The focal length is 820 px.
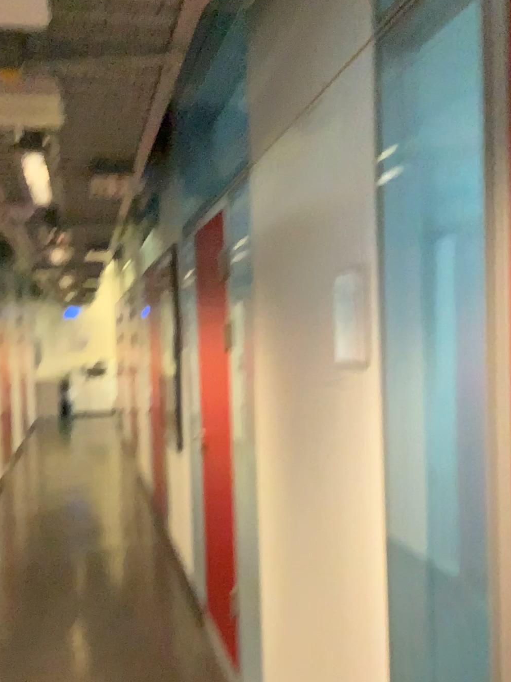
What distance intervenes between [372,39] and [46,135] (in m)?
1.57

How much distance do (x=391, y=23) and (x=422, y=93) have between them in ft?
0.48

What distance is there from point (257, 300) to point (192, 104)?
8.09 ft

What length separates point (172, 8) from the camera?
77.3 inches

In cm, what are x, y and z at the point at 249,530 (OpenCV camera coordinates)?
(-2, 73, 314)

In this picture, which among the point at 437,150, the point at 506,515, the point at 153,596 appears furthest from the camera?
the point at 153,596

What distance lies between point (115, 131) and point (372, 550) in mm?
1924

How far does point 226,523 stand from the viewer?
12.4 feet

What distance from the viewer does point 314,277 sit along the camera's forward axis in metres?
2.15

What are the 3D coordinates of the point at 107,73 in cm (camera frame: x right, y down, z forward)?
(-43, -77, 242)

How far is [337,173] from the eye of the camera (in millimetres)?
1945

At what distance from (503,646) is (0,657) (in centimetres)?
336

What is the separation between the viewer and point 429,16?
1.60 meters

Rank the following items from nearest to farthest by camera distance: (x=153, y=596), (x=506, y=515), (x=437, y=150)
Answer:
(x=506, y=515)
(x=437, y=150)
(x=153, y=596)

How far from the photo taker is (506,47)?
1163 mm

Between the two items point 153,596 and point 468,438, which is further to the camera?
point 153,596

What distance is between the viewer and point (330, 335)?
201 cm

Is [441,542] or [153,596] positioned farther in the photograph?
[153,596]

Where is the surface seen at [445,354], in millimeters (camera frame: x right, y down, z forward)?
(384, 27, 1645)

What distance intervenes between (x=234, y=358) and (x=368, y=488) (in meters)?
1.72

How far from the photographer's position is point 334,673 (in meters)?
2.08

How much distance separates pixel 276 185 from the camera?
2.59 metres
